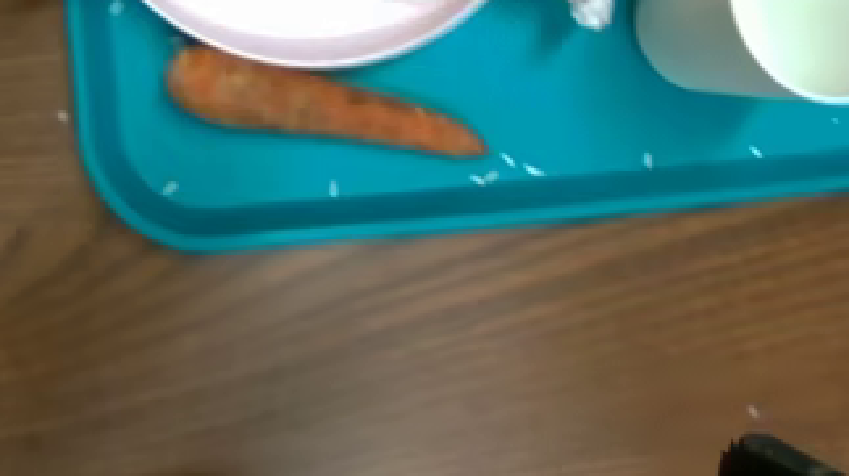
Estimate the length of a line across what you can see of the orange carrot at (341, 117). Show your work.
Actual span ≈ 12.4 cm
Edge pixels: (166, 73), (482, 154)
Apparent span = sqrt((482 - 166)^2 + (154 - 73)^2) = 326 px
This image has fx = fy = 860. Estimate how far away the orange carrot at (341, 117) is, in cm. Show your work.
Distance = focal length * actual span / apparent span = 860 * 12.4 / 326 = 32.7 cm
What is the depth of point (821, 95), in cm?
26.5
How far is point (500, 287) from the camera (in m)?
0.34
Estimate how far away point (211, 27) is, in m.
0.32
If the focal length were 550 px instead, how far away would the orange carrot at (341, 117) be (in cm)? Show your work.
Distance = focal length * actual span / apparent span = 550 * 12.4 / 326 = 20.9 cm
